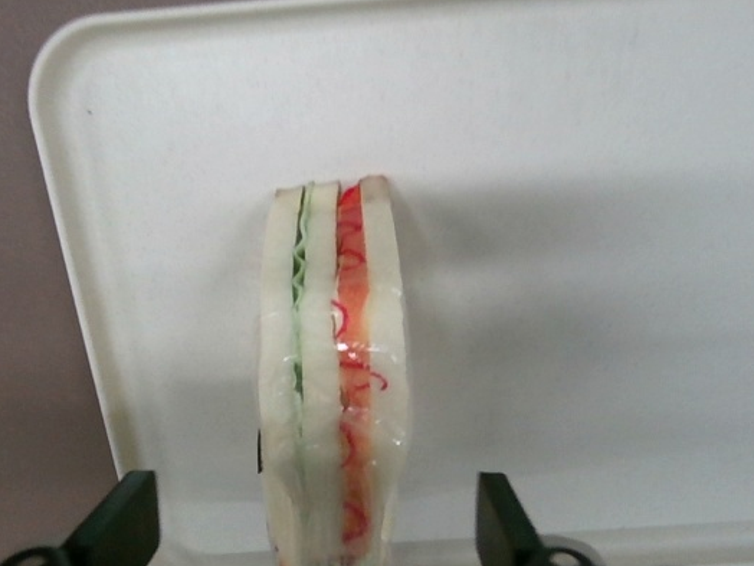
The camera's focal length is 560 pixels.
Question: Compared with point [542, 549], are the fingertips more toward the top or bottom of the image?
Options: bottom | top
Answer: top

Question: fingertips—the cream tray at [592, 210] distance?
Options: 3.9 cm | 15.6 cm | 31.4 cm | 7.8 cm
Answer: 15.6 cm

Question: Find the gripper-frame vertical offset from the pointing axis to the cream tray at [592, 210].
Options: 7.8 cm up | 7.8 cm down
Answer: 7.8 cm up

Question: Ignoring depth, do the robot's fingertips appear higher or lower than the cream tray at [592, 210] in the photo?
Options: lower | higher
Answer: lower

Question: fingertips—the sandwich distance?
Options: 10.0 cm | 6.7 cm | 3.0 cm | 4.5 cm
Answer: 3.0 cm

